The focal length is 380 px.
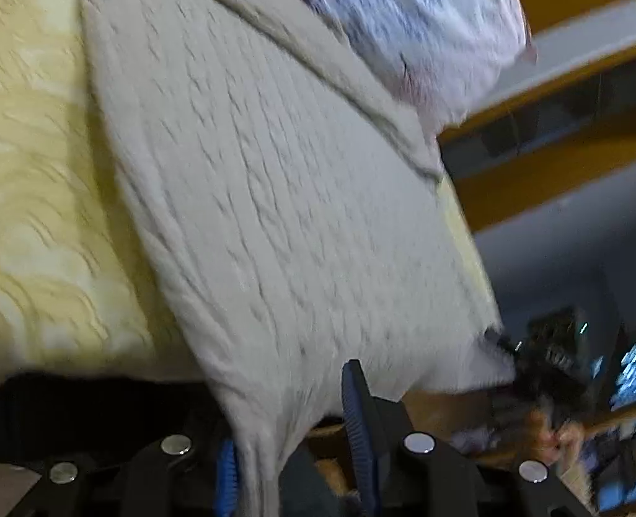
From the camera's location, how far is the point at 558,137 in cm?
174.1

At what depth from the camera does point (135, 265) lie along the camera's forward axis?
97 millimetres

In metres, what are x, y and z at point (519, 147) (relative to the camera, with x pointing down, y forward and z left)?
(-0.614, 1.822, -1.098)

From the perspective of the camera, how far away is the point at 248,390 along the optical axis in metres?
0.097

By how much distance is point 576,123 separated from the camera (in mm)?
1665

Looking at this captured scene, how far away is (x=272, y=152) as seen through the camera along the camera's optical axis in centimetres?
17.3

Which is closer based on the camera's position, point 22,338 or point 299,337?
point 22,338

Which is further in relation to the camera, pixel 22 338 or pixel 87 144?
pixel 87 144

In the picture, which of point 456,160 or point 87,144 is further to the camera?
point 456,160

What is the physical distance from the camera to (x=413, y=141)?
46.9 centimetres

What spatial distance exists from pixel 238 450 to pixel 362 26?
52.4 centimetres

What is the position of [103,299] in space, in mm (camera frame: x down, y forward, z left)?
(10, 85, 54)

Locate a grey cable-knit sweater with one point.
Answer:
(277, 173)

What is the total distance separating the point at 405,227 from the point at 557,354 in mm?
225

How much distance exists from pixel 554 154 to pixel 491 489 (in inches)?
85.17

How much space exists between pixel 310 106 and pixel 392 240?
4.30 inches

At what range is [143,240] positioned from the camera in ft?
0.301

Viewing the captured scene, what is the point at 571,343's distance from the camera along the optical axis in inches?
14.89
